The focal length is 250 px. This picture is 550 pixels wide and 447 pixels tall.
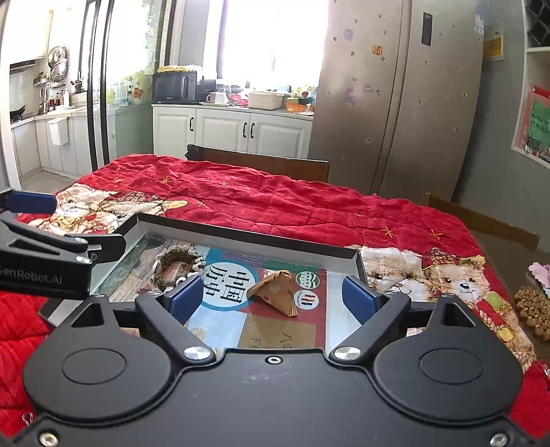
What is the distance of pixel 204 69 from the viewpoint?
192.7 cm

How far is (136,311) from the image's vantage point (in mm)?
75

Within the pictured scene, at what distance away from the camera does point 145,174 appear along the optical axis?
0.540 m

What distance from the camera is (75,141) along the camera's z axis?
6.622ft

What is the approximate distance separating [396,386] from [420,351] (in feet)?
0.049

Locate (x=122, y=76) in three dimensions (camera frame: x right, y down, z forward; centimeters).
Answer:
(-121.7, -113.0, 158.3)

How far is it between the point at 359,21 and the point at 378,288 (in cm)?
131.5

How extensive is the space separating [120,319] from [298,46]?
7.424ft

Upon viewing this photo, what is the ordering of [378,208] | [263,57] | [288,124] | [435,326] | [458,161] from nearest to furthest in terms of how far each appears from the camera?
[435,326]
[378,208]
[458,161]
[288,124]
[263,57]

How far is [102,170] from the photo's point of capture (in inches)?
21.55

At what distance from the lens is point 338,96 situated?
1.198 m

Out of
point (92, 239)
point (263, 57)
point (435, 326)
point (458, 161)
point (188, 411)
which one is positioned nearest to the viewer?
point (188, 411)

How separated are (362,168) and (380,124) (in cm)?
26.2

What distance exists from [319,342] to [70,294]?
0.218 meters

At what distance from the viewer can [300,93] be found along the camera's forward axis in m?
1.752

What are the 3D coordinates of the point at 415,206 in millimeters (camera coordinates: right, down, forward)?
(340, -24, 547)

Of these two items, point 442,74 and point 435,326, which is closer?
point 435,326

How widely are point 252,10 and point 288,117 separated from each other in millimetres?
1175

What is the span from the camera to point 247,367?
52 millimetres

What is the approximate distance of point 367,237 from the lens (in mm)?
416

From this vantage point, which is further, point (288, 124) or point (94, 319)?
point (288, 124)

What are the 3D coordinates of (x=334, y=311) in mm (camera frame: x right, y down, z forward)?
(68, 105, 265)

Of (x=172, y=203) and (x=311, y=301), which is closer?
(x=311, y=301)
